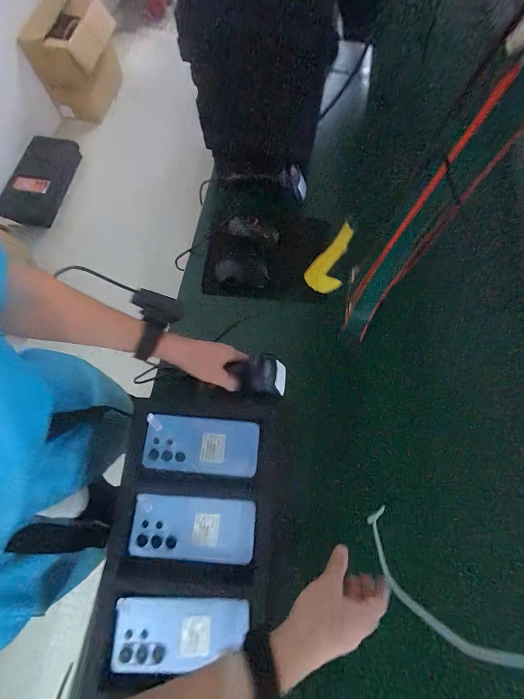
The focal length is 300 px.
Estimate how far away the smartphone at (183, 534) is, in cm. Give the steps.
Opposite edges: (131, 525), (254, 533)
Physical size across the line of sight ≈ 17.3 cm
Size in the image = √((254 − 131)² + (533 − 525)²) = 123 px
Depth = focal length × physical size ÷ size in the image = 300 × 17.3 ÷ 123 = 42.2 cm
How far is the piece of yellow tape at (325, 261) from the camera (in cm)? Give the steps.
Opposite edges: (353, 229), (307, 286)
Physical size across the line of sight ≈ 8.2 cm
Size in the image = √((353 − 307)² + (286 − 229)²) = 73 px
Depth = focal length × physical size ÷ size in the image = 300 × 8.2 ÷ 73 = 33.7 cm
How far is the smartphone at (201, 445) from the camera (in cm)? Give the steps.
Opposite edges: (145, 441), (258, 451)
Physical size across the line of sight ≈ 17.1 cm
Size in the image = √((258 − 145)² + (451 − 441)²) = 113 px
Depth = focal length × physical size ÷ size in the image = 300 × 17.1 ÷ 113 = 45.4 cm
